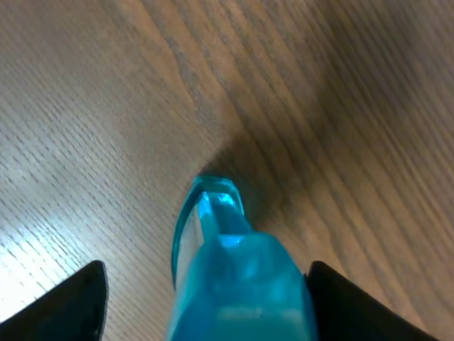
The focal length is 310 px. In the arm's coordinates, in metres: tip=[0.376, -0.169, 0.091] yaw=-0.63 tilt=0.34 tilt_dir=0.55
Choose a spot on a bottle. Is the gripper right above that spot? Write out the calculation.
Bottle: pixel (242, 301)
Where the gripper would land: (181, 202)
Offset right in the image: about 0.006 m
Offset up in the image: about 0.009 m (measured in the arm's xy plane; from this camera angle, the point appears below the landing spot)
Image right, in the arm's axes = (cos(yaw), sin(yaw)) = (cos(-0.63), sin(-0.63)) = (0.808, -0.589)
Image up, in the arm's axes = (-sin(yaw), cos(yaw)) = (0.589, 0.808)
Move = offset right * image right + offset up * image up = 0.006 * (0.808, -0.589) + 0.009 * (0.589, 0.808) = (0.010, 0.004) m
Goal = tip + move = (0.376, -0.169) + (0.010, 0.004) = (0.386, -0.165) m
Length of the move = sqrt(0.010^2 + 0.004^2) = 0.011 m
Lined up (within 0.02 m)? 0.011 < 0.02, so yes
